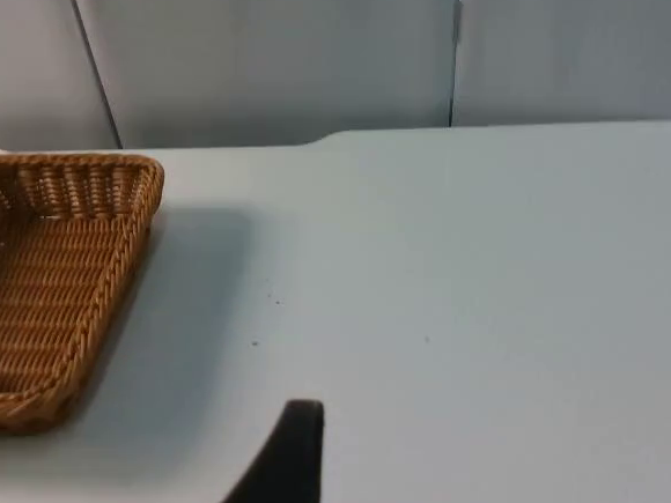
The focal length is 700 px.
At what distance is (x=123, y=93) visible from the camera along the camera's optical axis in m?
0.82

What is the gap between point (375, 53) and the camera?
766 mm

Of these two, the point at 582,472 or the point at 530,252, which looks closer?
the point at 582,472

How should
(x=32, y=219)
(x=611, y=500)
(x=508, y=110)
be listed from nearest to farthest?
1. (x=611, y=500)
2. (x=32, y=219)
3. (x=508, y=110)

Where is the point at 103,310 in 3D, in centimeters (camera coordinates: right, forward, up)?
(-16.4, 50.3, -4.2)

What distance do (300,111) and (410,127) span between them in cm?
12.9

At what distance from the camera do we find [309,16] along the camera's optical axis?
745 millimetres

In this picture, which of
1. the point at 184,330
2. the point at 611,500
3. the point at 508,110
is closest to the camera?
the point at 611,500

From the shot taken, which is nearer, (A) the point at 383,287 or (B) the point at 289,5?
(A) the point at 383,287

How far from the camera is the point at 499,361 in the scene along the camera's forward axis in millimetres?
514

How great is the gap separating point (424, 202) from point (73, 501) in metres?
0.40

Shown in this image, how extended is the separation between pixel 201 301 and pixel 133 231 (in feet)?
0.26

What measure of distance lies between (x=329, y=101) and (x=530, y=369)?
16.62 inches

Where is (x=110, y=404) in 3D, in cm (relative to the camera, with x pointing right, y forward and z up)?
(-16.1, 50.8, -11.0)

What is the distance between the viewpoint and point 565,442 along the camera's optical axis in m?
0.46

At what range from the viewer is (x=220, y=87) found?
80.5 centimetres

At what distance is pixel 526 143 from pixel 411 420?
0.38 m

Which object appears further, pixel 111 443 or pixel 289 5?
pixel 289 5

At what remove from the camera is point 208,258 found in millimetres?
630

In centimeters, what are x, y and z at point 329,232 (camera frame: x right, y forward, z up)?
(-0.6, 64.8, 1.7)

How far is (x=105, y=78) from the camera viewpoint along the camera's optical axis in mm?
810

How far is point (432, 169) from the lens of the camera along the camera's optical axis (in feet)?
2.36

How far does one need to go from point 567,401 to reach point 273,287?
0.817 ft
